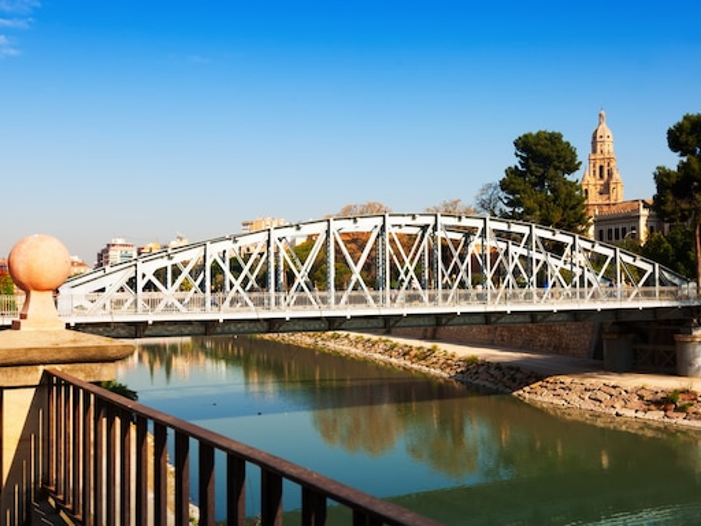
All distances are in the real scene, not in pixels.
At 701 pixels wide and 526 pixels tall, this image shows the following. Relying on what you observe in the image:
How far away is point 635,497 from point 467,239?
18.6 metres

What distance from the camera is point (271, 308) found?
26721 mm

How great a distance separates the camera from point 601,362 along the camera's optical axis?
4344 cm

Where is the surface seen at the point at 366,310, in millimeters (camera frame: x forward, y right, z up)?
(28149, 588, -1768)

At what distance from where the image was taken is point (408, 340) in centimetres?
5937

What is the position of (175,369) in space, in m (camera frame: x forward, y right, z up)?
(52.90, -12.31, -7.48)

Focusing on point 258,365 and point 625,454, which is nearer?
point 625,454

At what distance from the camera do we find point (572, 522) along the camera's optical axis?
20.7 meters

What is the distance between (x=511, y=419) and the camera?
32.7 metres

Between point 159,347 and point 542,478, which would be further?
point 159,347

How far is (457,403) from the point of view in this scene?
36.2 meters

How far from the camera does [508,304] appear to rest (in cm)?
3150

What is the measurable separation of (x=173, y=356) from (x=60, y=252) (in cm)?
5988

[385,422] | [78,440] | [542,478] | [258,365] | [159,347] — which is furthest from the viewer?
[159,347]

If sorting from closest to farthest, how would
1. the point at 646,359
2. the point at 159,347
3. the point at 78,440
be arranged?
the point at 78,440 < the point at 646,359 < the point at 159,347

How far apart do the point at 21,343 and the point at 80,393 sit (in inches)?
18.9

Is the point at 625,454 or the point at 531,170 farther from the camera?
the point at 531,170

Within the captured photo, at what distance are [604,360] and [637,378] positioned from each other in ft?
13.8

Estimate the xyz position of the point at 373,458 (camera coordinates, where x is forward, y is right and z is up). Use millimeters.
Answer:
(26416, 792, -6851)

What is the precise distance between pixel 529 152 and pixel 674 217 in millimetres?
18530

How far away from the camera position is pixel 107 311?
24.8m

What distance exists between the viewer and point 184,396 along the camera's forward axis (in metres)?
38.1

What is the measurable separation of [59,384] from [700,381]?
3573cm
